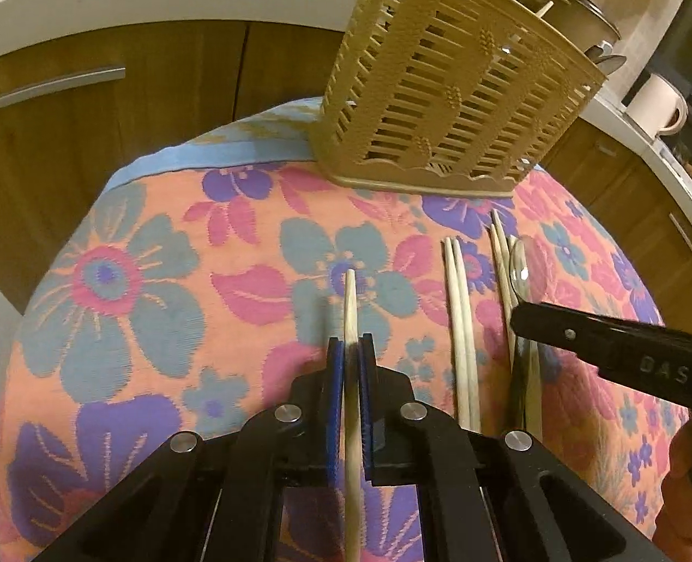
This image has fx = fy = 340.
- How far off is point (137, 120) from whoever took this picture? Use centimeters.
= 24.1
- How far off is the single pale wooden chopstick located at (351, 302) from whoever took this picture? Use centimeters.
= 14.9
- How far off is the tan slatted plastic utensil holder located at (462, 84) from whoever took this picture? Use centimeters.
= 15.1
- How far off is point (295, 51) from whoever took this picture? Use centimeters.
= 24.7
